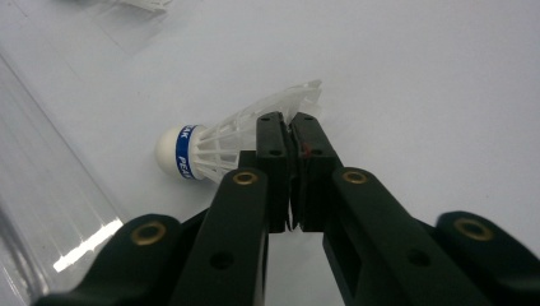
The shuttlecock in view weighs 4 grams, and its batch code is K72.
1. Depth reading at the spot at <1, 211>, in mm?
137
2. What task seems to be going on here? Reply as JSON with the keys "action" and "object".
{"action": "grasping", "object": "shuttlecock"}
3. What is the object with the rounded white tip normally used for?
It is a shuttlecock, which is hit back and forth with rackets in badminton.
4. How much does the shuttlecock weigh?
4 grams
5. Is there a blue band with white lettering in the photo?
Yes, there is a blue band with white lettering around the shuttlecock.
